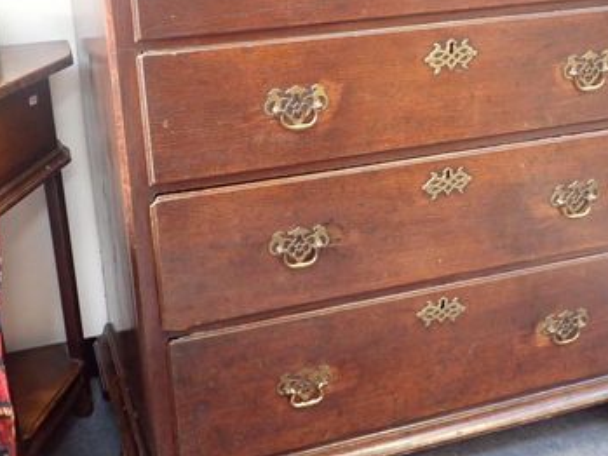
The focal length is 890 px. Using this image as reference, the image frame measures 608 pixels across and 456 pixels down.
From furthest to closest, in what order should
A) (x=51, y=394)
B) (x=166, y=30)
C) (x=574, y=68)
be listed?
1. (x=51, y=394)
2. (x=574, y=68)
3. (x=166, y=30)

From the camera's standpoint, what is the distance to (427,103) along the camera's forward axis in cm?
123

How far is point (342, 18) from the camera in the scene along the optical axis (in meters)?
1.15

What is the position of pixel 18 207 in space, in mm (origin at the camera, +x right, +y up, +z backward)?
(-537, 39, -1700)

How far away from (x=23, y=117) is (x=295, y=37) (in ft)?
1.77

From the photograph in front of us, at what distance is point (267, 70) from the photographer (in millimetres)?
1140

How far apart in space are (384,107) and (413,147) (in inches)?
3.3

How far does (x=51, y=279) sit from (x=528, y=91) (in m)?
1.01

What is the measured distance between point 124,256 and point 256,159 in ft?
0.92

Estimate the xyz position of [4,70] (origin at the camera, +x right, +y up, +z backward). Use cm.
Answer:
(-46, 24, -138)

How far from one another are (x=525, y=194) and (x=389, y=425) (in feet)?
1.41

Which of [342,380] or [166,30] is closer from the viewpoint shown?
[166,30]

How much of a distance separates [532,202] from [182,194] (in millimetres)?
548

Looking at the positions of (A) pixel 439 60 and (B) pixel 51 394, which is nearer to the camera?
(A) pixel 439 60

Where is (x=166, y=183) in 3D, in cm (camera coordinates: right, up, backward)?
(-18, 6, -117)

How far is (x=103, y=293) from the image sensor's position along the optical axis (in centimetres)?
183

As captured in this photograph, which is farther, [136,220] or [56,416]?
[56,416]

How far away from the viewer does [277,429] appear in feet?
4.49

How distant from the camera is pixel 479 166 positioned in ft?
4.28

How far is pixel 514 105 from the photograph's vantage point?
1.28 metres

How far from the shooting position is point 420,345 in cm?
139

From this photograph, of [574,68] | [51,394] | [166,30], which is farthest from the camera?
[51,394]

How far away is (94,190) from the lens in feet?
5.47
